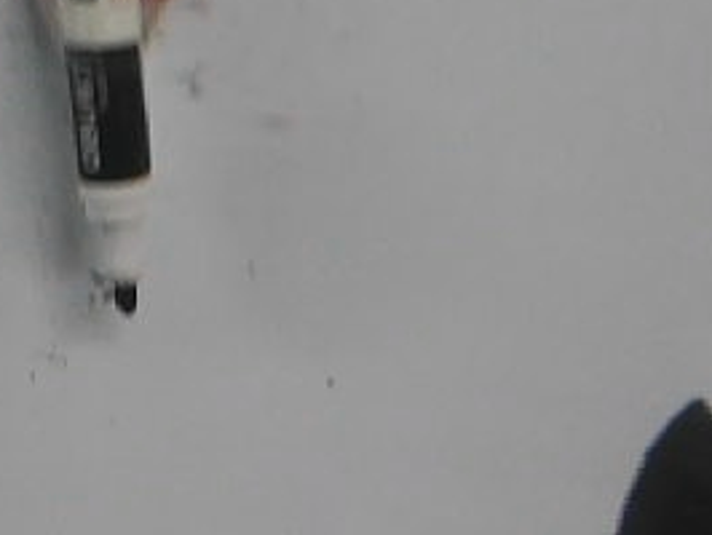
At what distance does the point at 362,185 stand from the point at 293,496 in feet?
0.253

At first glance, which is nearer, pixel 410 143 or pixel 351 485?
pixel 410 143

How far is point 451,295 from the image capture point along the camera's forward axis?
0.295m

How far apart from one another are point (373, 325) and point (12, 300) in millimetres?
82

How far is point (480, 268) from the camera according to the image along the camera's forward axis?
294 mm

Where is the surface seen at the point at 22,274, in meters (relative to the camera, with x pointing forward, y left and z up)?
(0.287, 0.074, -0.002)

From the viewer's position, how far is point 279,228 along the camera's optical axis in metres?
0.288

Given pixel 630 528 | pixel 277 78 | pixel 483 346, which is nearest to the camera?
pixel 630 528

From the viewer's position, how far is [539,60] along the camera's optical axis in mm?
279

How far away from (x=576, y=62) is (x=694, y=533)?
0.193 metres

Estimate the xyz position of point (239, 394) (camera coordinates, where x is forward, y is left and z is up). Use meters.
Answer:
(0.300, 0.027, -0.029)

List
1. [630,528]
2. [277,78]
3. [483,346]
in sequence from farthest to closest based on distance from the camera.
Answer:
[483,346] > [277,78] > [630,528]

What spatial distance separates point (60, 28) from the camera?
24.9 centimetres

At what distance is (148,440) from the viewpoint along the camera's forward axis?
303 mm

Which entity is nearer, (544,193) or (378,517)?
(544,193)

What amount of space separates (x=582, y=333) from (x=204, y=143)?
9.4 cm

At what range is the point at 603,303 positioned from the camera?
298 millimetres

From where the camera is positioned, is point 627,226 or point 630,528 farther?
point 627,226

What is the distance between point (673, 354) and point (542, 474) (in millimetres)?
40

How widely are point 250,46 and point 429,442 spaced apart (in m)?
0.100

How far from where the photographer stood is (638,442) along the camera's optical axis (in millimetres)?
310

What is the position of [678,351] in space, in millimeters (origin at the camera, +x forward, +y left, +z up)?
(303, -70, -19)

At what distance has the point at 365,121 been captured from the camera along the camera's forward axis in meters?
0.281
